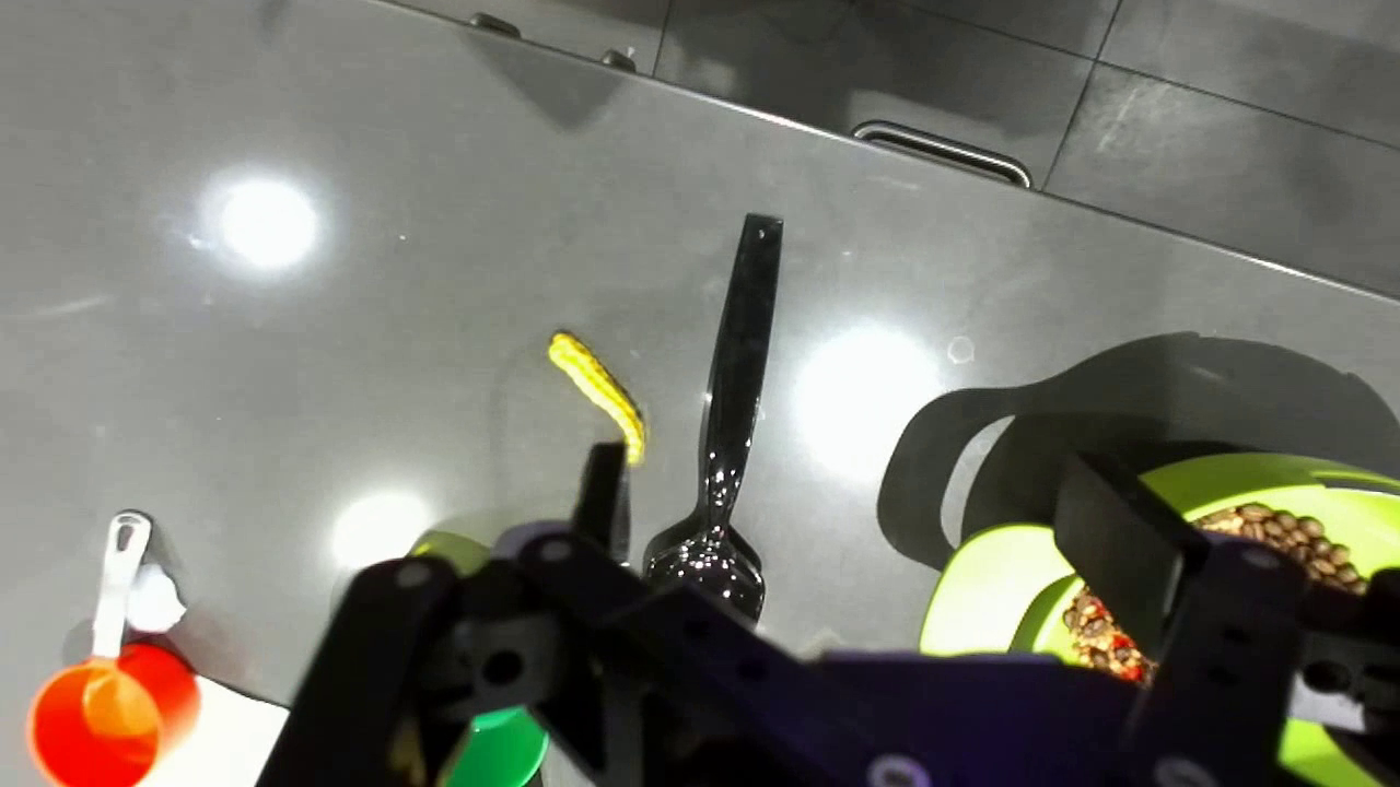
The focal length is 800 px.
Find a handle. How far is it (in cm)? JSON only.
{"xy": [746, 324], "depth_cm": 35.9}
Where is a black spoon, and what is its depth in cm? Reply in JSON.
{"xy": [702, 553], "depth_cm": 39.1}
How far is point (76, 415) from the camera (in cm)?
39.9
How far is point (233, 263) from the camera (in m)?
0.369
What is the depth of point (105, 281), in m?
0.376
